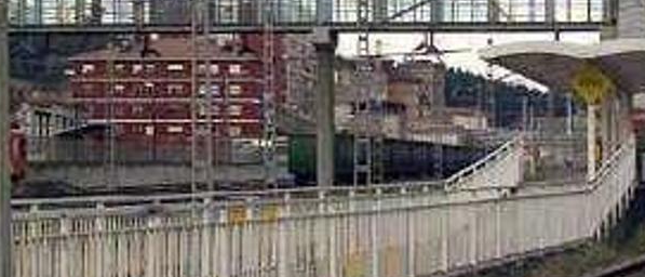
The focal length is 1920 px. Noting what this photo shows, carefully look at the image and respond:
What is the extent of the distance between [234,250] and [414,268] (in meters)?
8.56

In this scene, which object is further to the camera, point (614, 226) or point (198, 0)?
point (614, 226)

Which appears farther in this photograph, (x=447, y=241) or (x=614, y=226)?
(x=614, y=226)

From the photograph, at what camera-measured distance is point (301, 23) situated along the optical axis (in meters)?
79.3

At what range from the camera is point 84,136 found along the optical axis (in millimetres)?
78249

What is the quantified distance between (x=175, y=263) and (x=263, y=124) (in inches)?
1802

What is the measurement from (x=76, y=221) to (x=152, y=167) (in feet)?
183

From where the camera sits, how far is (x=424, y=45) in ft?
251

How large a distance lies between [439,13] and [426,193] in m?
47.0

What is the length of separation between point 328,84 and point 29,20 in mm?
14861

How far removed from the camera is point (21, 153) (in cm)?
5538

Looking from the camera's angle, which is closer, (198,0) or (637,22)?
(198,0)

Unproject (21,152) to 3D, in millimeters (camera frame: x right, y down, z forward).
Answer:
(-8562, 375, 55474)

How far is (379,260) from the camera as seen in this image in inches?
1103

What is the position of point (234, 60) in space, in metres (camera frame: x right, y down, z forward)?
(-3.57, -3.21, 79.00)

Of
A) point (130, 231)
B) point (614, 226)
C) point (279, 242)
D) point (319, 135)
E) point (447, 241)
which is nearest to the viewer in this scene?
point (130, 231)

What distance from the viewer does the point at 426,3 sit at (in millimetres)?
77892

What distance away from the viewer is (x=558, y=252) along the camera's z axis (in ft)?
135

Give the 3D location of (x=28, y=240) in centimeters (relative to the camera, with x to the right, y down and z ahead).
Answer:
(-258, 89, 1714)

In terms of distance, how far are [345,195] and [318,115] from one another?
43531 millimetres

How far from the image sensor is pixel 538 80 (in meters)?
47.6

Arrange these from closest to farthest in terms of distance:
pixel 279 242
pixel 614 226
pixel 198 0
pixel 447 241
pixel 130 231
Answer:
1. pixel 130 231
2. pixel 279 242
3. pixel 447 241
4. pixel 198 0
5. pixel 614 226

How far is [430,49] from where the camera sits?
73.1 m
